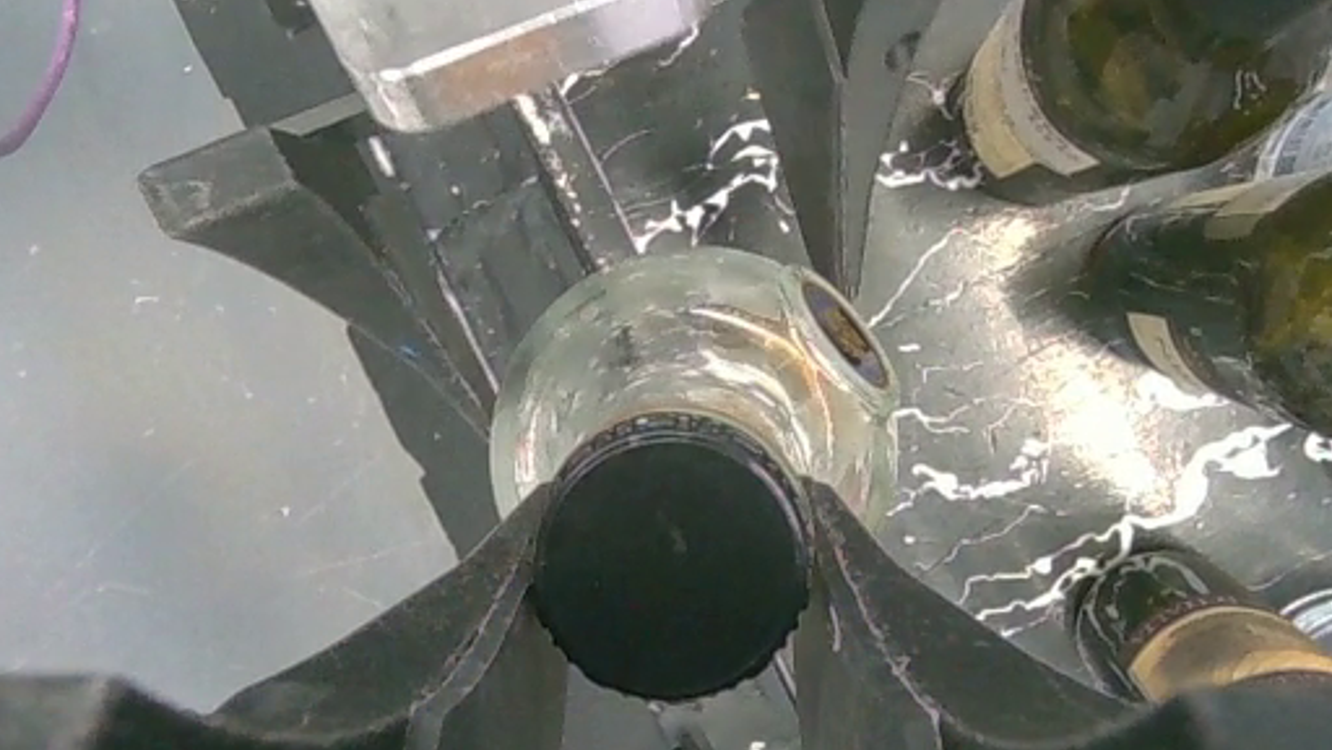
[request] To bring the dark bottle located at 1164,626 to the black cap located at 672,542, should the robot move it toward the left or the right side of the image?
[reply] left
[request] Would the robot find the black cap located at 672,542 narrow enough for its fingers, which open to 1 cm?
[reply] no
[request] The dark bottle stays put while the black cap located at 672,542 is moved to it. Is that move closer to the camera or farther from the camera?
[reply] farther
